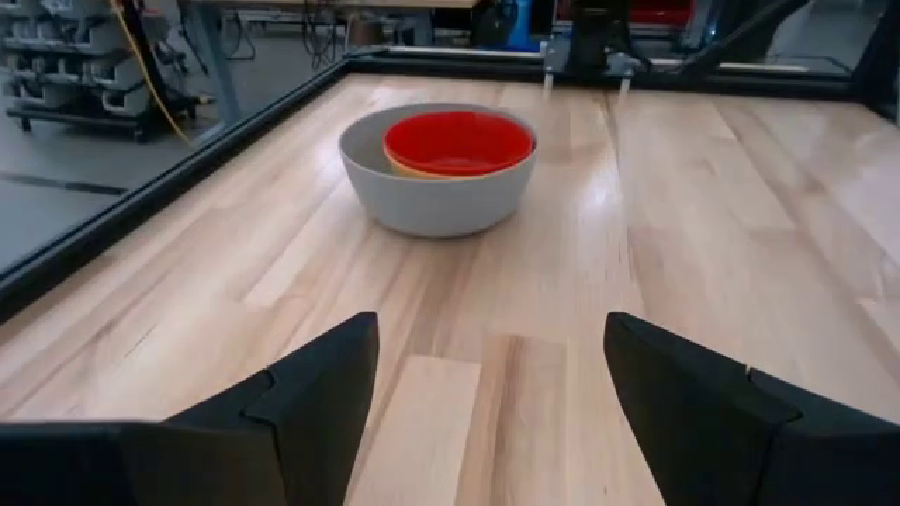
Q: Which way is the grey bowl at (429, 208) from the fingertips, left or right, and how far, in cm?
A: 2.8 cm left.
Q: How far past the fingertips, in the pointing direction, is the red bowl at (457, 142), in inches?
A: Roughly 12.5 in.
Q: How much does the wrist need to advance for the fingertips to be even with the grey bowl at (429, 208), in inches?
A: Roughly 8.3 in.
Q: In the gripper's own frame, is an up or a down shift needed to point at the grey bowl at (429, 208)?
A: Down.
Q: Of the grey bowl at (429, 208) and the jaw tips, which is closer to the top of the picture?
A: The grey bowl at (429, 208).
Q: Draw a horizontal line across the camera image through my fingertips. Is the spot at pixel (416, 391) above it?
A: No.
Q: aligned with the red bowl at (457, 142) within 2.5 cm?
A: Yes.
